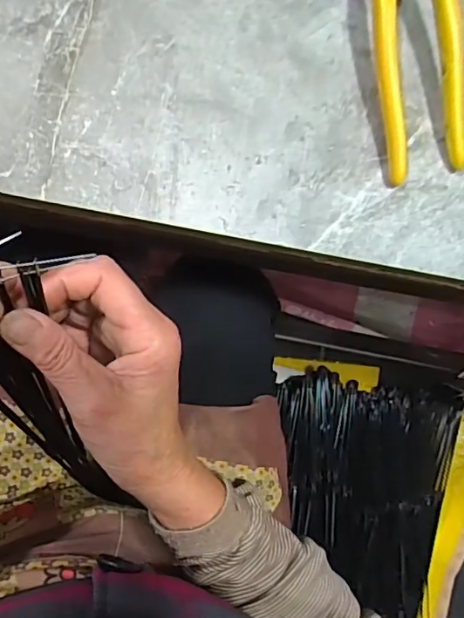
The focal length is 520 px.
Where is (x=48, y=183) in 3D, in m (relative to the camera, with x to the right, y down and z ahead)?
(-0.111, -0.072, 0.311)

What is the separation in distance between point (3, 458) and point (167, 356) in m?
0.265

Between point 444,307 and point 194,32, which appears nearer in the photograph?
point 194,32

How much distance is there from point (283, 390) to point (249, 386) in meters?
0.629

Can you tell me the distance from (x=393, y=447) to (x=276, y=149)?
95.0 cm

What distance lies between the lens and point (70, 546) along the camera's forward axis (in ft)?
1.180

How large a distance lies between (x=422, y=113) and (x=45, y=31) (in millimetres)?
235

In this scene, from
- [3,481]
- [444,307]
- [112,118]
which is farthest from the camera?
[444,307]

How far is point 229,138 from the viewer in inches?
13.37

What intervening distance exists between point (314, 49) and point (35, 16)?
0.548 ft

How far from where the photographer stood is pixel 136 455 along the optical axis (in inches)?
9.77

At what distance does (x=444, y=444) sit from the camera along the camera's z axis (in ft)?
4.040

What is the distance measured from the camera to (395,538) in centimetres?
110.1

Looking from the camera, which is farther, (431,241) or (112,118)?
(431,241)

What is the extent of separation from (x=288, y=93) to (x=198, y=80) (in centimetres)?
5.5

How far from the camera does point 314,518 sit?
40.80 inches

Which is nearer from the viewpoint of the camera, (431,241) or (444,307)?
(431,241)

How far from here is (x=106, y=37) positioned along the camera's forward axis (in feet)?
1.080

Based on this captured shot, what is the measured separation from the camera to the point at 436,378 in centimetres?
116.1

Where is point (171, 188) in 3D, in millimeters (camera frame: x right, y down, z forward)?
(-40, -68, 327)

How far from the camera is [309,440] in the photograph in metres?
1.075

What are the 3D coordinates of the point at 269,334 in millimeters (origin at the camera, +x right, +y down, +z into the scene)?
(33, 31, 521)

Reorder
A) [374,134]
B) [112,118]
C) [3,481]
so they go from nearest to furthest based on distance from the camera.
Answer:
[112,118] → [374,134] → [3,481]
